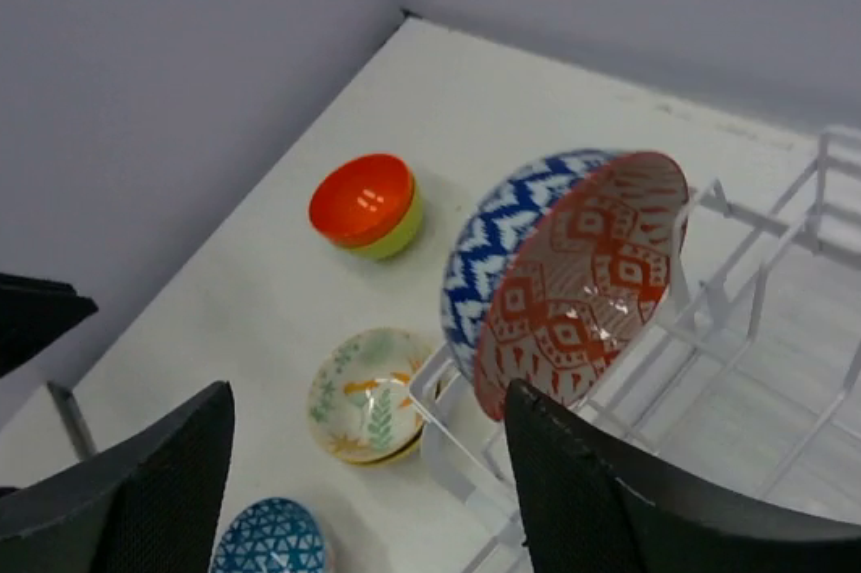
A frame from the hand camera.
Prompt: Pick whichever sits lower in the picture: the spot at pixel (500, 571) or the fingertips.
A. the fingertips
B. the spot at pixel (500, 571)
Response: B

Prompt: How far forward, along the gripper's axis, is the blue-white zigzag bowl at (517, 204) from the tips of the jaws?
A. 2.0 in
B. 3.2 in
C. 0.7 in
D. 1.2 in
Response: B

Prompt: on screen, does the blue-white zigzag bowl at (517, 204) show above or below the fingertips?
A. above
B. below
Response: A

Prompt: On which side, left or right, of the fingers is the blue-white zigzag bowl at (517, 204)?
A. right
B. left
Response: A

